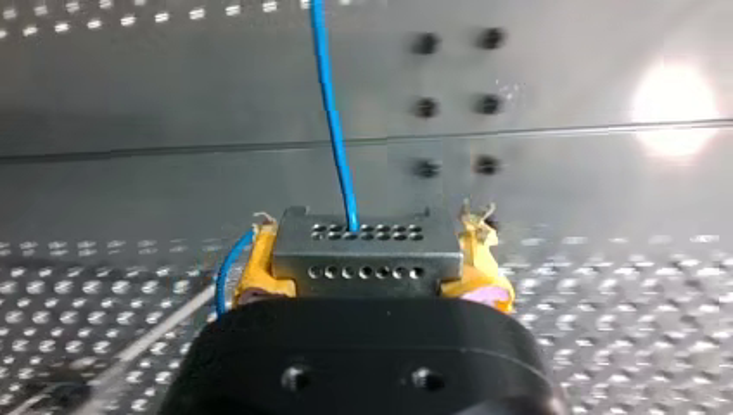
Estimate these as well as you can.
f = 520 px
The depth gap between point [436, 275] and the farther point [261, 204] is 19.2cm.
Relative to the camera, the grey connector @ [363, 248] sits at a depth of 12.1cm.
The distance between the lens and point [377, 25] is 27.7cm.
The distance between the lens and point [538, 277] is 29.3cm.
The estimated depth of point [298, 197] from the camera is 30.7cm.
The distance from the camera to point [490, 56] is 27.1cm.
